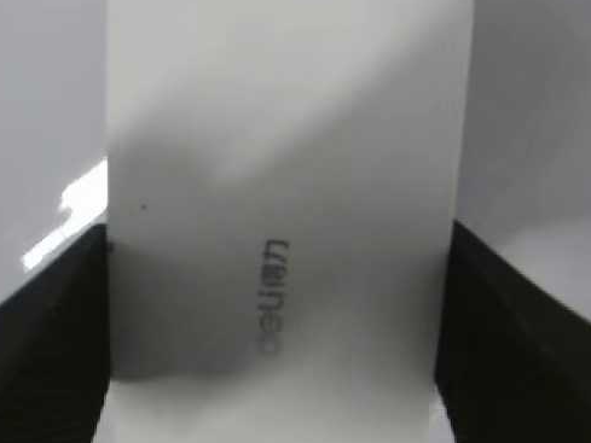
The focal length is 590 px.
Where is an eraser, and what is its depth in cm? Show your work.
Location: (280, 109)
Endpoints: (110, 177), (457, 177)
Apparent span = 457 − 110 = 347 px
Actual span ≈ 5.9 cm
Distance = focal length × actual span ÷ apparent span = 590 × 5.9 ÷ 347 = 10.0 cm
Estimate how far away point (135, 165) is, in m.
0.100
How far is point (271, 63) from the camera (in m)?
0.097
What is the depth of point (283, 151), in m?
0.099
